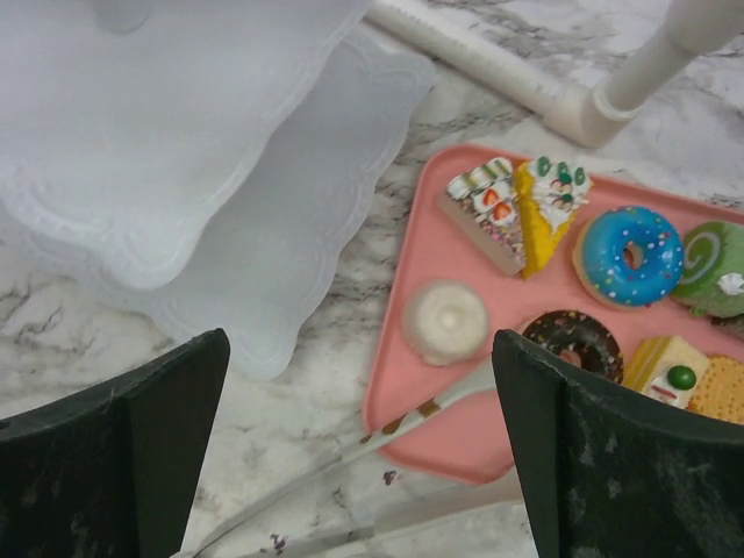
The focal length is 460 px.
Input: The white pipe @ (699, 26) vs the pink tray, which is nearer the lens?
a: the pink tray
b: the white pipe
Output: b
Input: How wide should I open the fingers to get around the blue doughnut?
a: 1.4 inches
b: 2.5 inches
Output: b
